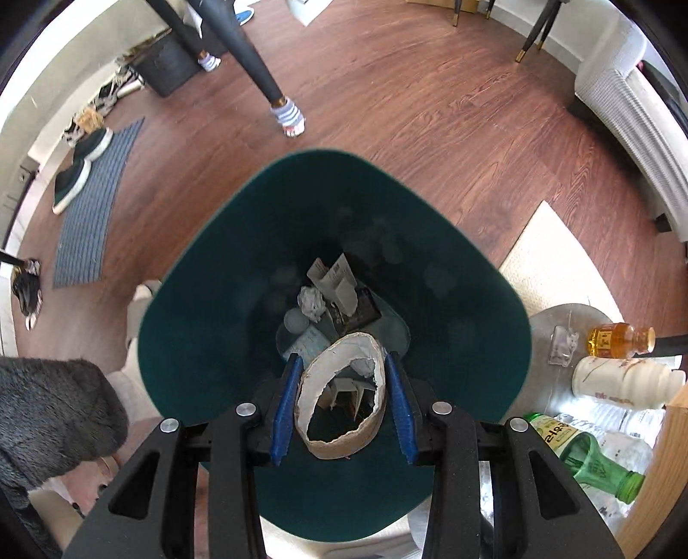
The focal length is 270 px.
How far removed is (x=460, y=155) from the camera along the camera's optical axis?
463 millimetres

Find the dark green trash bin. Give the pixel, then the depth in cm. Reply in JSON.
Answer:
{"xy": [207, 344], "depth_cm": 22.6}

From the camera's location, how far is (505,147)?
0.463m

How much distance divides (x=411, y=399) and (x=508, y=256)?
45.4 centimetres

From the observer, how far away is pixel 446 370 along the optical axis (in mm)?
237

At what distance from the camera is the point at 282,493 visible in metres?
0.151

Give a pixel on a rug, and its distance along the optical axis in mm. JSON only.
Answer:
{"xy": [555, 267], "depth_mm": 414}

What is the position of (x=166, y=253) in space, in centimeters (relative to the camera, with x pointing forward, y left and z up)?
(46.4, 37.5, 7.8)

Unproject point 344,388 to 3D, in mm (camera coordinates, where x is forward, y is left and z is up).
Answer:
(341, -2, -133)

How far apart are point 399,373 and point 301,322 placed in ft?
1.051

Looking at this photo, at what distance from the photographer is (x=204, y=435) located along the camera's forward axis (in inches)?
2.64

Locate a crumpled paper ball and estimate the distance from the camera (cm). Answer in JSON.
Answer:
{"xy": [312, 301], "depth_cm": 38.1}

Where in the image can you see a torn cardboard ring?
(344, 434)

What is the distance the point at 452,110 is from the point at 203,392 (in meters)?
0.708

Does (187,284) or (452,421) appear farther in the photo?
(187,284)

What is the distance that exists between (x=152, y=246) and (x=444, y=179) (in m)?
0.633

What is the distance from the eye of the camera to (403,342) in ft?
1.326

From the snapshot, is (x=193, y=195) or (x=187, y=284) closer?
(x=187, y=284)

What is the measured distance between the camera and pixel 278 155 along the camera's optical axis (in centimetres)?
48.2

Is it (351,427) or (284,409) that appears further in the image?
(351,427)

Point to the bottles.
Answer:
(619, 340)

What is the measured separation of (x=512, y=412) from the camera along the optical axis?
0.262 meters
